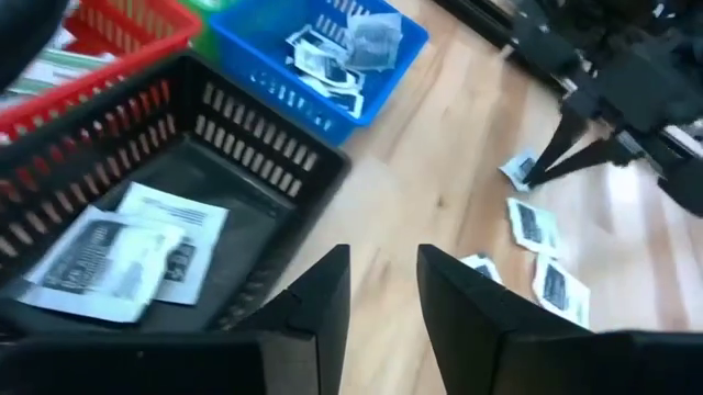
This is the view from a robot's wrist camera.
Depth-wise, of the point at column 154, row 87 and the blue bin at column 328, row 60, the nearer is the point at column 154, row 87.
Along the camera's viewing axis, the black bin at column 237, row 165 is 22.3cm out.
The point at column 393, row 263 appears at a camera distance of 24.0cm.
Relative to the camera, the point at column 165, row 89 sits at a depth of 18.7cm.
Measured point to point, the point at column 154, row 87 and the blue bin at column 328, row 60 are 15.6cm apart.
